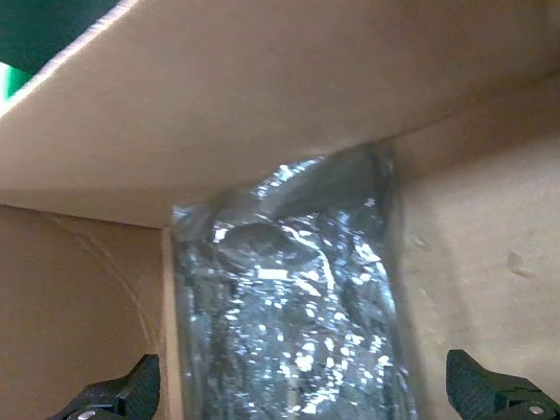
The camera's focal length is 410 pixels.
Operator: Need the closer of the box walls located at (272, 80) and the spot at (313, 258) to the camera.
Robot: The box walls located at (272, 80).
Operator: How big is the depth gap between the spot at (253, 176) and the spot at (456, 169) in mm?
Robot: 51 mm.
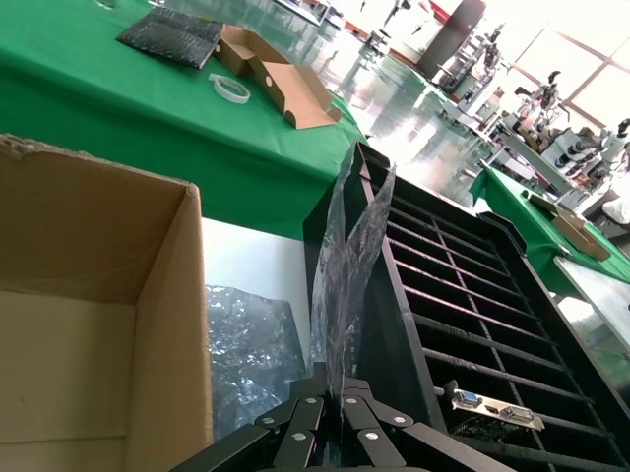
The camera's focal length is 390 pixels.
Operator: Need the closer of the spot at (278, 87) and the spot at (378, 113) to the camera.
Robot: The spot at (278, 87).
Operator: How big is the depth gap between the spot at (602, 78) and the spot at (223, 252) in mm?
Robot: 6581 mm.
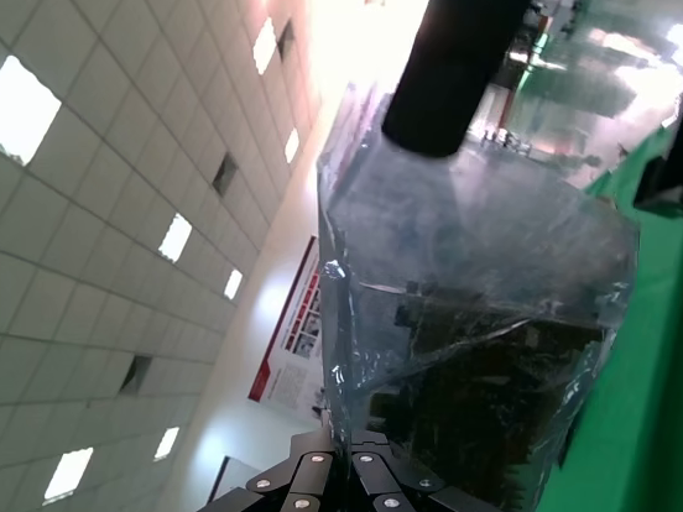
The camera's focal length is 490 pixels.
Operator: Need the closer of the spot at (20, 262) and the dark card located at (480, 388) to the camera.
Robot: The dark card located at (480, 388).
